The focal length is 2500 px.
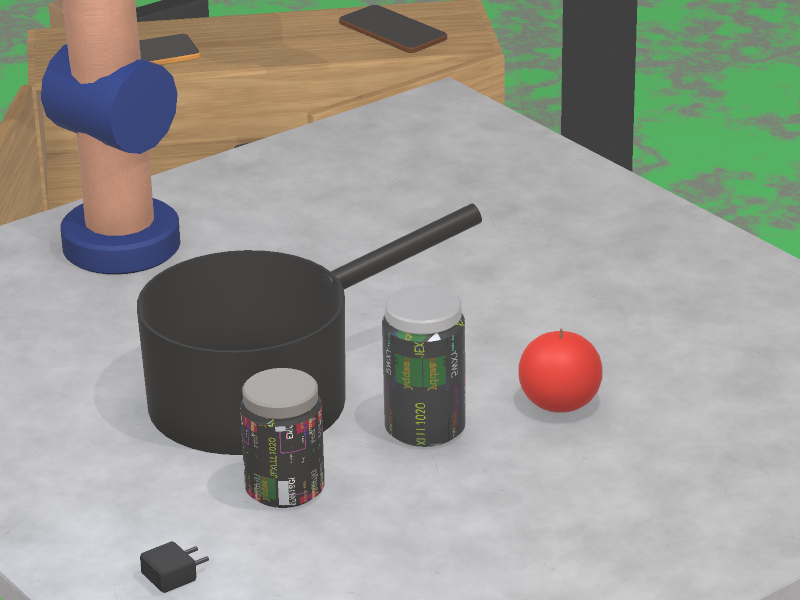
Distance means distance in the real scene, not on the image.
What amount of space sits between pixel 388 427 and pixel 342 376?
0.239ft

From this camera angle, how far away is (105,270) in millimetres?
2678

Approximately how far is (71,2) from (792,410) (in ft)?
2.753

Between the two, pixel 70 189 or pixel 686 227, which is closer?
pixel 686 227

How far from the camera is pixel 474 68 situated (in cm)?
336.6

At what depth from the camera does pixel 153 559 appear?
2.182m

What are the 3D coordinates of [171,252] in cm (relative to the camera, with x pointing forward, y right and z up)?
(270.6, -24.8, 5.2)

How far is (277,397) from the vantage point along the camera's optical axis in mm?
2244

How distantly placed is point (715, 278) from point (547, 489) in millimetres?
444

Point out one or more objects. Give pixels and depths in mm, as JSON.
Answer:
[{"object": "jar", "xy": [424, 365], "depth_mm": 2323}, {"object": "pot", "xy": [252, 319], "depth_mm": 2516}]

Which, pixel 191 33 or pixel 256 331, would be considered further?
pixel 191 33

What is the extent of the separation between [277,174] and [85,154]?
11.96 inches

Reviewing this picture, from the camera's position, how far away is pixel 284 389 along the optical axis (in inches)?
88.82

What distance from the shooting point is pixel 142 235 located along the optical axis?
268.6 cm

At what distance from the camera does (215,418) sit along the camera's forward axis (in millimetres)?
2350

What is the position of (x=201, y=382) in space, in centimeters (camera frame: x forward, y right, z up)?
(233.3, -18.6, -7.7)

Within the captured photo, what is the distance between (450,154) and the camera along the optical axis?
2.924 metres

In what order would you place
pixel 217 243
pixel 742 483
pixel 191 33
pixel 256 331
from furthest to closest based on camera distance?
pixel 191 33 > pixel 217 243 > pixel 256 331 > pixel 742 483
